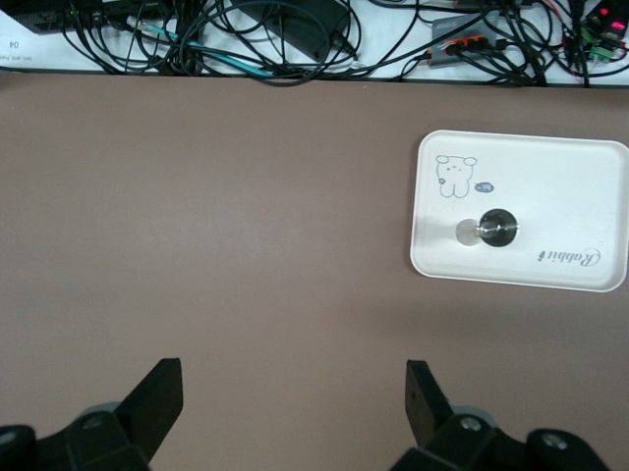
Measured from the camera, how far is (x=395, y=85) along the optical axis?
0.589 metres

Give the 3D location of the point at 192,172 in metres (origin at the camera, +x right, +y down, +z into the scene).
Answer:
(-0.202, -0.109, 0.611)

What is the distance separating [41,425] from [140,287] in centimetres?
28.1

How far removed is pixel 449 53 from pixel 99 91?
0.563 m

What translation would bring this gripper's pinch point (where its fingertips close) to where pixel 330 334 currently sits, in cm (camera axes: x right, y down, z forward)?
(3.1, 8.4, 42.4)

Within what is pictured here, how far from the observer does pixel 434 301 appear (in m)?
0.576

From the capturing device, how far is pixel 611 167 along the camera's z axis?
557mm

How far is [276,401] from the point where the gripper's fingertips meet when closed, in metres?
0.471

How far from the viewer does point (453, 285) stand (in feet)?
1.885

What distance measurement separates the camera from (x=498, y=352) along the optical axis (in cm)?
56.7

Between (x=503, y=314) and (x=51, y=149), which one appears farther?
(x=51, y=149)

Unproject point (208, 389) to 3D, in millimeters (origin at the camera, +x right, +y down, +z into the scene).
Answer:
(-172, 237, 601)

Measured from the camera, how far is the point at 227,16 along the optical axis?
2.030 ft

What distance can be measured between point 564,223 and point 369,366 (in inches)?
14.27

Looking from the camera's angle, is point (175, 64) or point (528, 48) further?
point (175, 64)

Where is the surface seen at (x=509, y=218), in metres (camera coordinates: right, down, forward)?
(0.229, -0.025, 0.452)

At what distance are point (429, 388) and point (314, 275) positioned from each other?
0.467m

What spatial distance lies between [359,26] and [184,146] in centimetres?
33.8

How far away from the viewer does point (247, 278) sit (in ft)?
1.968

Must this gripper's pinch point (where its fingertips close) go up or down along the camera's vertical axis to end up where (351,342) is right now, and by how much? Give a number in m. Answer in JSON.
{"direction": "down", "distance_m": 0.097}

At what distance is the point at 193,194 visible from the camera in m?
0.610

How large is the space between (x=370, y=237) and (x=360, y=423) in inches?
11.23

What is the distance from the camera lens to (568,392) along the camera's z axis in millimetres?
558

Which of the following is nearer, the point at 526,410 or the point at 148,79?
the point at 526,410

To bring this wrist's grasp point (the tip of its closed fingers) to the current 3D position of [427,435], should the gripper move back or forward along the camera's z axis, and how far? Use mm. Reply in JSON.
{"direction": "back", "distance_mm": 45}
